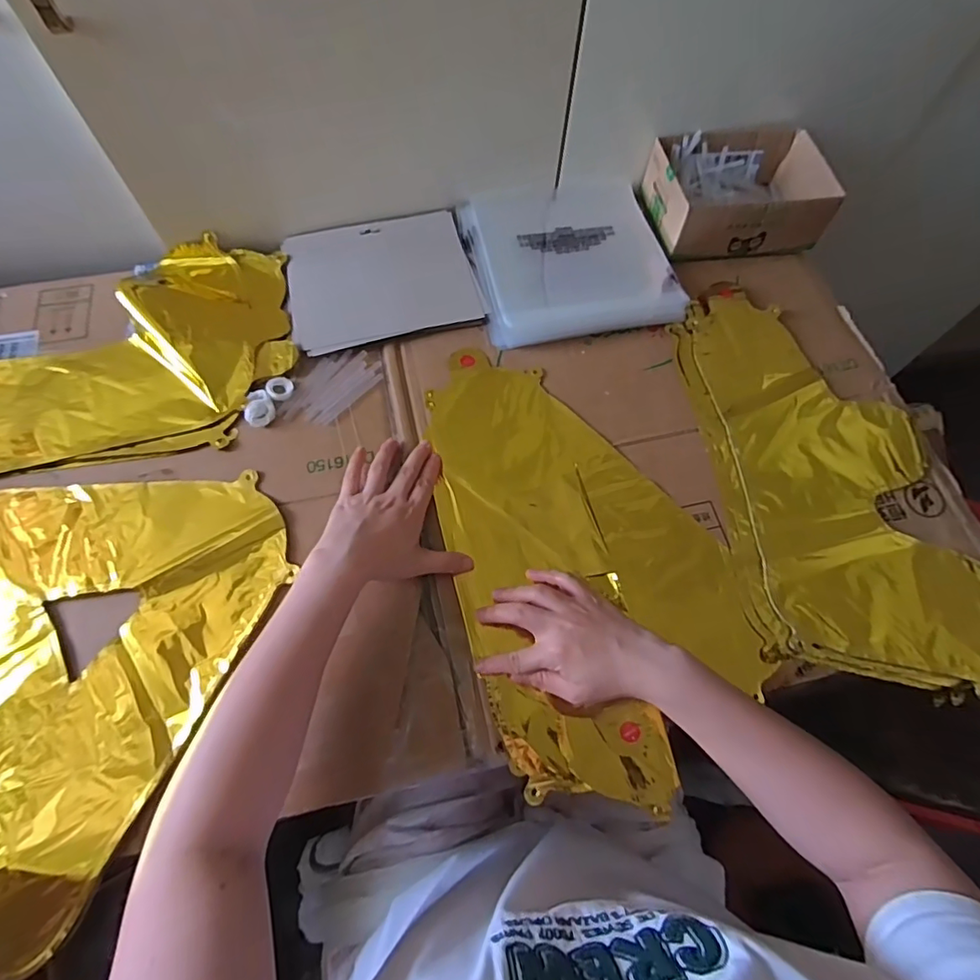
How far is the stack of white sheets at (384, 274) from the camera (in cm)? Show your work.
Edge pixels: (287, 306), (471, 266)
True size: about 20.8 cm
Apparent size = sqrt((471 - 287)^2 + (306 - 266)^2) = 188 px
Focal length: about 540 px
Distance = focal length * true size / apparent size = 540 * 20.8 / 188 = 59.7 cm
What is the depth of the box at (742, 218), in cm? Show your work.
Edge pixels: (642, 201), (842, 185)
True size: about 23.6 cm
Apparent size = sqrt((842 - 642)^2 + (201 - 185)^2) = 201 px
Distance = focal length * true size / apparent size = 540 * 23.6 / 201 = 63.4 cm
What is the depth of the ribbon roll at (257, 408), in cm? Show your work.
Edge pixels: (259, 389), (259, 428)
True size: about 3.8 cm
Apparent size = 428 - 389 = 39 px
Distance = focal length * true size / apparent size = 540 * 3.8 / 39 = 52.6 cm
